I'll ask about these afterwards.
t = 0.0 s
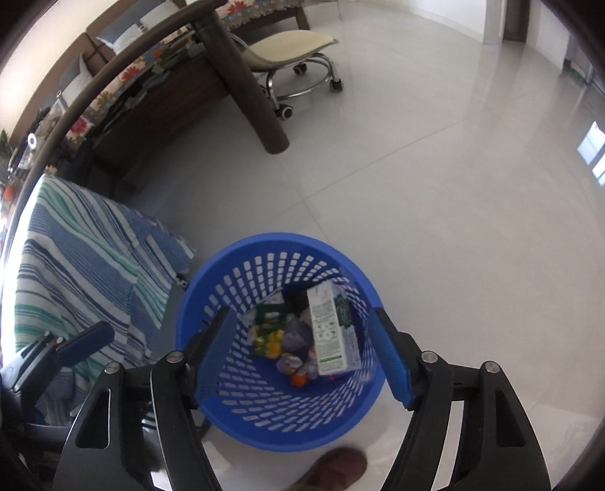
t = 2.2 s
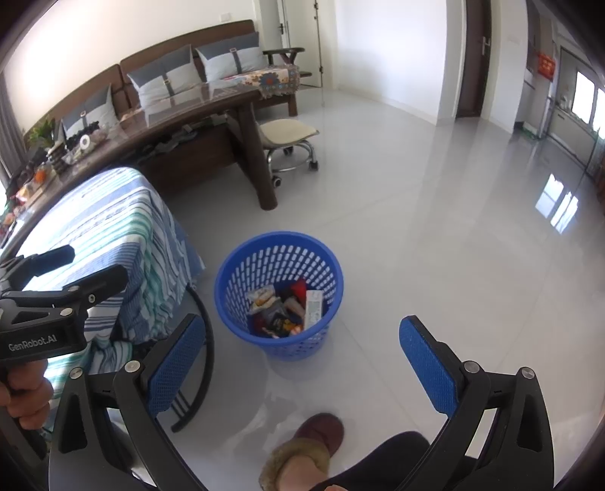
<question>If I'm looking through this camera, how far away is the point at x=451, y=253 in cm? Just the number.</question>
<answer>74.4</answer>
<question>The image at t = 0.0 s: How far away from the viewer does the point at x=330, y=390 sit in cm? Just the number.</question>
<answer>33.8</answer>
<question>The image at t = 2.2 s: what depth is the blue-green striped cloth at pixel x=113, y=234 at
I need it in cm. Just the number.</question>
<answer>26.4</answer>
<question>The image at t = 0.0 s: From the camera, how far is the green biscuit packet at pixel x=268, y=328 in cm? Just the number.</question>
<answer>40.0</answer>
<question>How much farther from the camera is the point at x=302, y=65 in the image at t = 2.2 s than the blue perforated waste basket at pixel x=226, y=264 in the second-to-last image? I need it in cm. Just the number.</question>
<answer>212.0</answer>
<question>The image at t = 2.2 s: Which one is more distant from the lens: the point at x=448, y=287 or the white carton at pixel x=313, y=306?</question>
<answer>point at x=448, y=287</answer>
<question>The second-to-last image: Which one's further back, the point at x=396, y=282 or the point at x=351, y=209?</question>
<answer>point at x=351, y=209</answer>
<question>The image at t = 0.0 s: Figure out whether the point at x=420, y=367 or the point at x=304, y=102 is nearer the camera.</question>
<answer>point at x=420, y=367</answer>
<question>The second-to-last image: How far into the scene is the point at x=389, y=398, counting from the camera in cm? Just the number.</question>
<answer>38.2</answer>
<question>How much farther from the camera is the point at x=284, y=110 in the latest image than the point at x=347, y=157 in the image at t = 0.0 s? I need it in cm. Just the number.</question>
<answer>120.5</answer>
